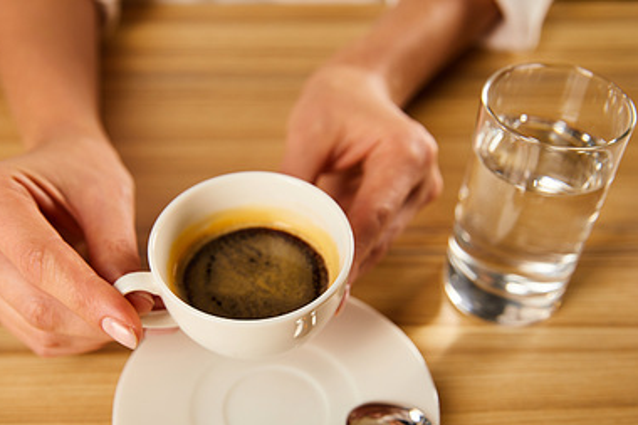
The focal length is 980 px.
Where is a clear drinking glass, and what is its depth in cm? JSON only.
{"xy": [533, 188], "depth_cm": 43.0}
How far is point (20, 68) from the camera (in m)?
0.53
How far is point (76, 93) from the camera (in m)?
0.52
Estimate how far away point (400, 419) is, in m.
0.41
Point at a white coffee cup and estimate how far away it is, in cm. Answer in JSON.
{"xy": [239, 214], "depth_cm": 43.0}
